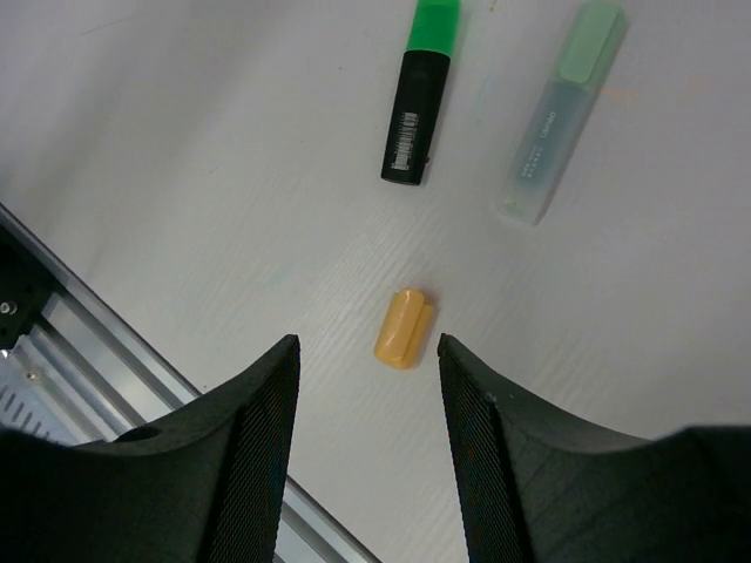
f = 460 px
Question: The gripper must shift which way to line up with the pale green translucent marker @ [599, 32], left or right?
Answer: Right.

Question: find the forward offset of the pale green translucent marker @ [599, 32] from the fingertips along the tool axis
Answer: 0.16 meters.

